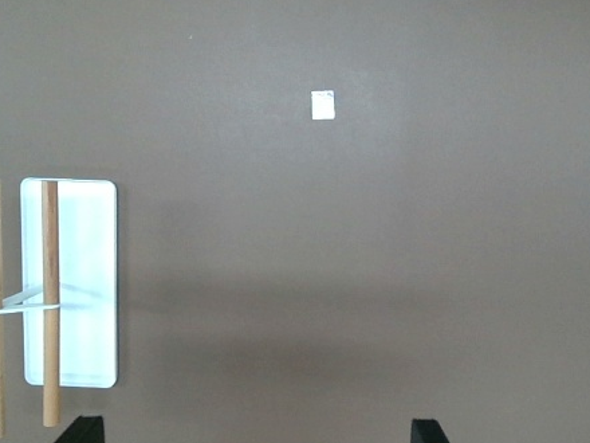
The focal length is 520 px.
### Looking at this photo, what's the depth of the spot at pixel [101, 294]?
I'd say 59.2 cm.

### From this vantage point, how far off is the spot at pixel [524, 367]?
It's about 60.3 cm away.

### How far into the scene is the spot at pixel [303, 352], counting from the camera?
60.2 cm or so.

